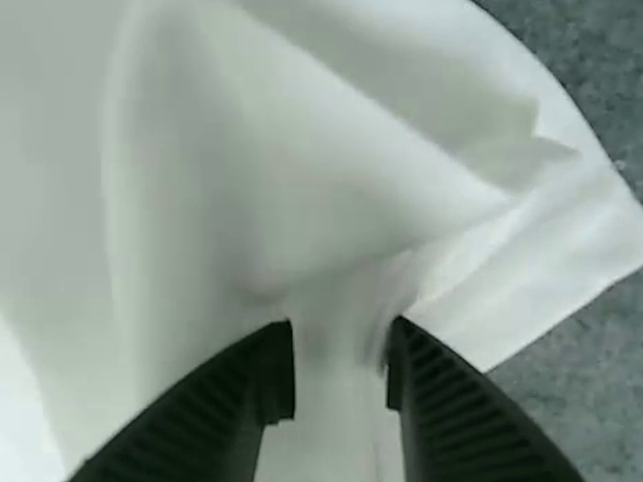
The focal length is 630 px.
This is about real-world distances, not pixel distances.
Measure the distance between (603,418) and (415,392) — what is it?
56 millimetres

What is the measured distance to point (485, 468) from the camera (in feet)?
0.319

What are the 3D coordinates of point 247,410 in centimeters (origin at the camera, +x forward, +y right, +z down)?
(11.6, -1.4, 3.1)

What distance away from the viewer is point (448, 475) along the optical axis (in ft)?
0.316

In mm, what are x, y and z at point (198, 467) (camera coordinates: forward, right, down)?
(100, -19, 35)

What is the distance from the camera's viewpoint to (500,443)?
102 millimetres

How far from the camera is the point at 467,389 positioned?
0.114 meters

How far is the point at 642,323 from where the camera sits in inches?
5.11

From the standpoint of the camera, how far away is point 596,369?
0.446 ft

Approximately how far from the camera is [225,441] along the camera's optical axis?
0.106 metres

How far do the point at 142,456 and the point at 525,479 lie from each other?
0.059 meters

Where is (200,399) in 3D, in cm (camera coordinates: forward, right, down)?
(11.5, -2.2, 2.9)

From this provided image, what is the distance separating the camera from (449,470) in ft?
0.319

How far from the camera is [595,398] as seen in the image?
141mm
